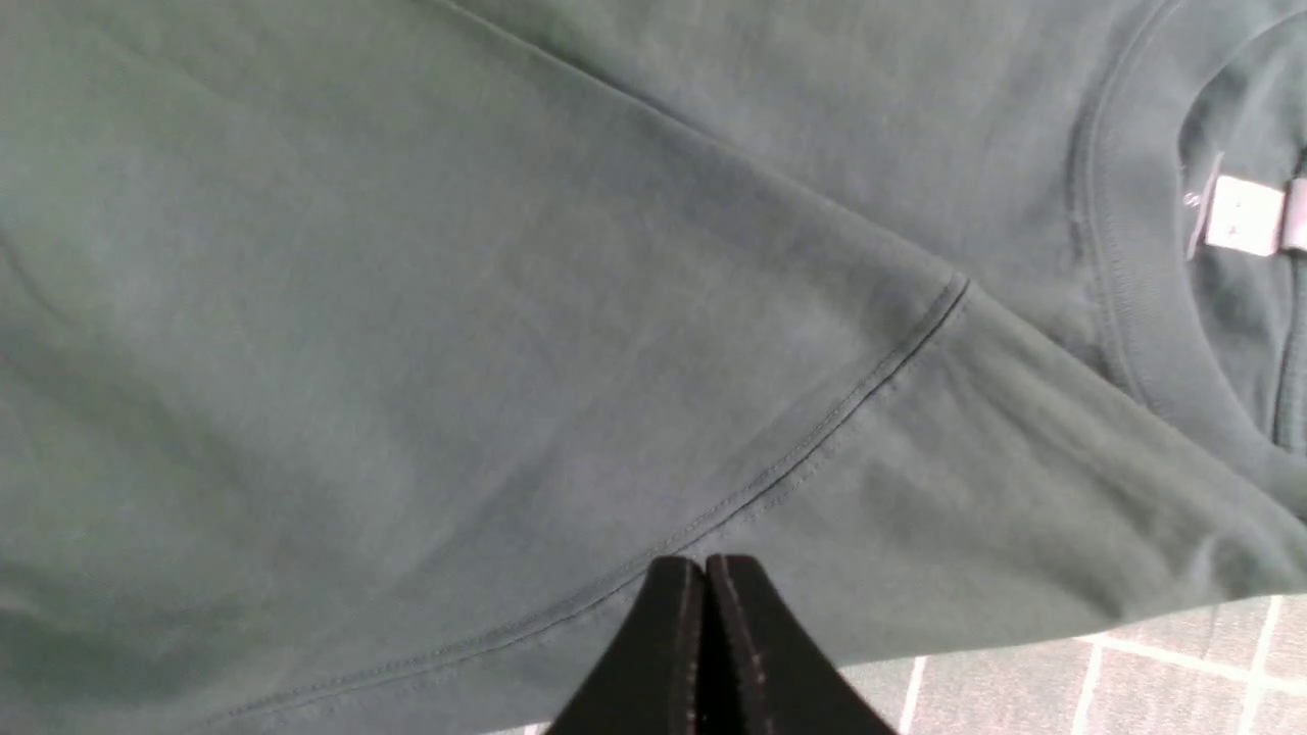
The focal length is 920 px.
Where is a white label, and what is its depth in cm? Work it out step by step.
Location: (1240, 214)
Edge pixels: (1239, 249), (1253, 183)
Apparent size = sqrt((1253 - 1239)^2 + (249 - 183)^2) = 67 px
Real size: about 2.0 cm
Depth = focal length * real size / apparent size = 920 * 2.0 / 67 = 27.5 cm
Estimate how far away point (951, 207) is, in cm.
25.1
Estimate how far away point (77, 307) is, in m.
0.225
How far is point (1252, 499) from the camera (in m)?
0.261
